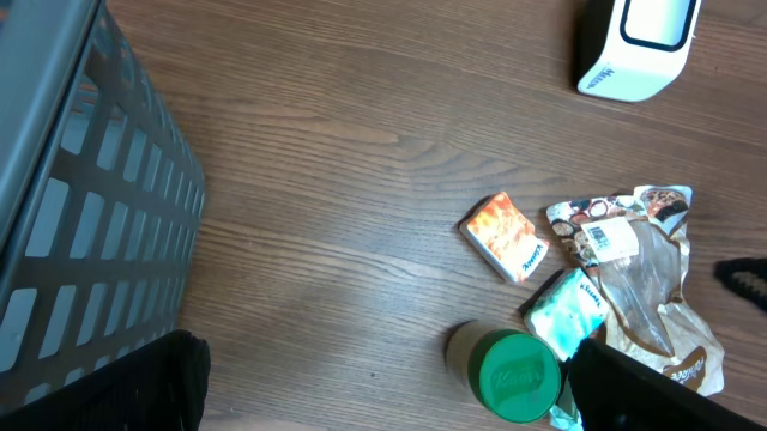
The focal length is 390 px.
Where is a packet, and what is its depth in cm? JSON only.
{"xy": [499, 231], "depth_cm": 36.5}
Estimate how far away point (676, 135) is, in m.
0.444
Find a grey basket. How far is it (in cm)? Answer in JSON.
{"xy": [102, 178], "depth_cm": 15.5}
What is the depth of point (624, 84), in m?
0.406
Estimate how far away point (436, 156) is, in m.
0.400
